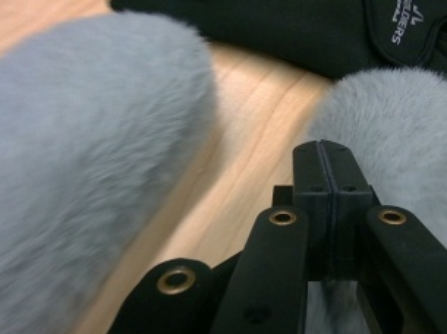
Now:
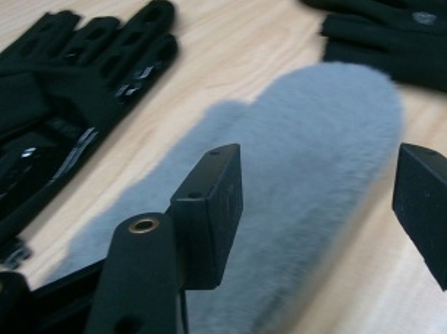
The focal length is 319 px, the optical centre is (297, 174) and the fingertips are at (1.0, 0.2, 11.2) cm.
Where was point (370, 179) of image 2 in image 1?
[152, 182]
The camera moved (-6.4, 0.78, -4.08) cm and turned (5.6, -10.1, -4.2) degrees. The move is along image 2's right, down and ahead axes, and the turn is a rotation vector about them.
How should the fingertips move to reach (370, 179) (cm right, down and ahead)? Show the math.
Match in image 1: (152, 182)
Lens distortion: small
Corrected for the turn = (152, 182) rotated by (-5.6, 10.1, 4.2) degrees = (214, 204)
Shift in x = 214 − 370 = -156 px
Pixels from centre = 214 − 297 = -83 px
Depth = (focal length × move right − pixels from centre × move ahead) / shift = (319 × (-6.4) − (-83) × (-4.08)) / (-156) = (-2041.6 − 338.64) / (-156) = -2380.24 / (-156) = 15.3 cm
Right of the camera = (x − centre x) × depth / focal length = (370 − 297) × 15.3 / 319 = 3.5 cm
Down from the camera = (y − centre y) × depth / focal length = (179 − 174) × 15.3 / 319 = 0.2 cm
Offset = (right, down, depth) − fingertips = (3.5, 0.2, 15.3) − (1.0, 0.2, 11.2) = (2.5, 0.0, 4.1) cm
Between the fingers? no
